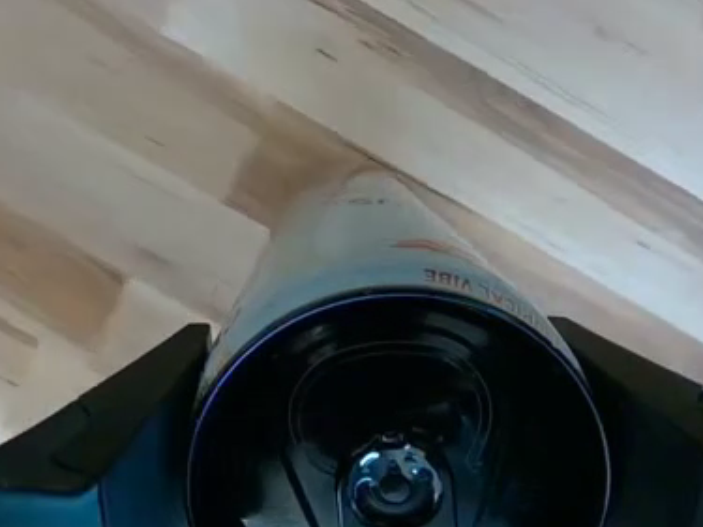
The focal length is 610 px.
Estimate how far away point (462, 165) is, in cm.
22.2
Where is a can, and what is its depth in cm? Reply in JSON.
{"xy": [396, 460], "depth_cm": 7.7}
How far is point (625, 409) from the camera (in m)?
0.07
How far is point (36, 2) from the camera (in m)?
0.23
